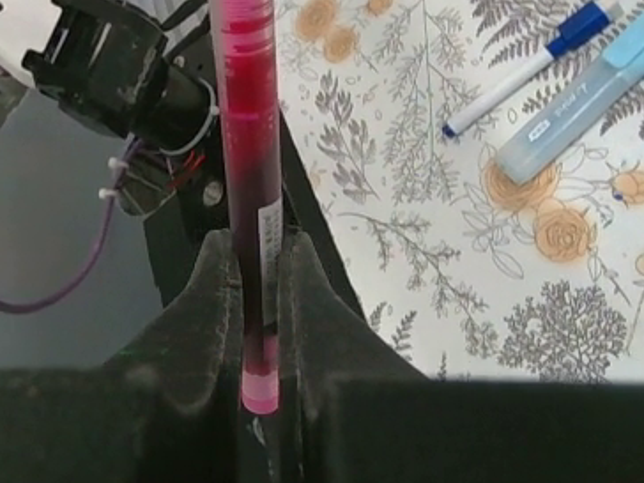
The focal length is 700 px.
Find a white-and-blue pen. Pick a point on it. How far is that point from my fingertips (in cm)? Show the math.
Where the fingertips would meet: at (266, 246), depth ≈ 14.9 cm
White-and-blue pen: at (597, 15), depth ≈ 35.9 cm
Forward = object depth - fingertip depth = 35.9 - 14.9 = 21.0 cm
Right of the fingertips ≈ 16.9 cm
Down from the fingertips ≈ -9.2 cm
Distance = sqrt(forward^2 + right^2 + down^2) = sqrt(21.0^2 + 16.9^2 + (-9.2)^2) = 28.5 cm
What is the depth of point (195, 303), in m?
0.100
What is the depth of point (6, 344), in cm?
62.3
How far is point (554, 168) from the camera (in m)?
0.354
